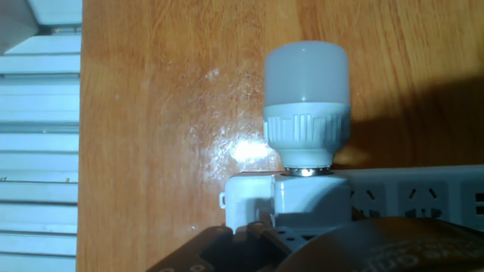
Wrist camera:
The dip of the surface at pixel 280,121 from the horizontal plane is 43°.
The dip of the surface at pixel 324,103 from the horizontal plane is 22°.
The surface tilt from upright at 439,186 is 87°.
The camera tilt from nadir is 8°.
